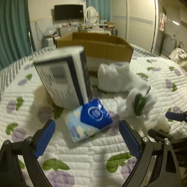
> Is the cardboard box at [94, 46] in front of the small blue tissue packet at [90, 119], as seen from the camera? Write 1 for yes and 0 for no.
0
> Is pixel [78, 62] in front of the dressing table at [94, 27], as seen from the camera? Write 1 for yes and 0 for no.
1
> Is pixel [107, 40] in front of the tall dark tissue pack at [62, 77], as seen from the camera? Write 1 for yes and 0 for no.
0
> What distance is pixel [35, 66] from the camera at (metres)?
approximately 0.119 m
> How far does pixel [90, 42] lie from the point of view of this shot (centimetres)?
approximately 19.3 cm
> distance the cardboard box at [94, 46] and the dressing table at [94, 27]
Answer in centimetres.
approximately 212.3 cm
